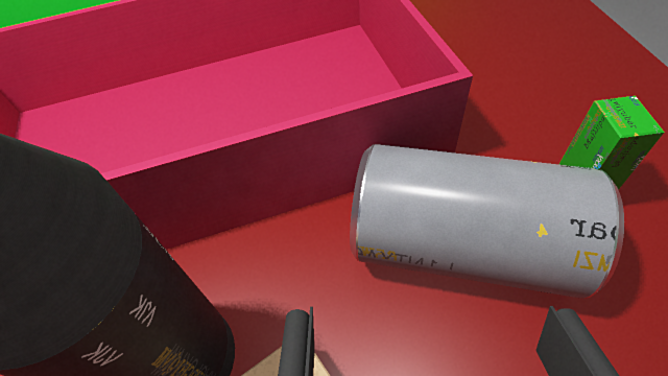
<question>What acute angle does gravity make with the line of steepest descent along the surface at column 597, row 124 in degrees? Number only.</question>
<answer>0</answer>
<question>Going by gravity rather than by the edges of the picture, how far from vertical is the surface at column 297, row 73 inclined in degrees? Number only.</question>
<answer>90</answer>
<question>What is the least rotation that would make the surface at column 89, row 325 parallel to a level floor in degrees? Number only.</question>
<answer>90</answer>
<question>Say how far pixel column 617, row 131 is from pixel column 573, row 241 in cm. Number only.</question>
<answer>6.6</answer>
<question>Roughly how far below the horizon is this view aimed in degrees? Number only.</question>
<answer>53</answer>
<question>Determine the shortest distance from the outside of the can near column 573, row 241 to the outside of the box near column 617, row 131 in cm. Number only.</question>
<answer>0.6</answer>
